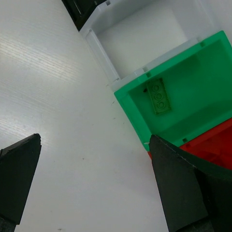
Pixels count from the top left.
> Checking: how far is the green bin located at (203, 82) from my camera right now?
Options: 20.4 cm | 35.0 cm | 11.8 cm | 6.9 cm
35.0 cm
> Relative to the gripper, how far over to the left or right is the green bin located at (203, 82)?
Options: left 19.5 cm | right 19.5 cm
right 19.5 cm
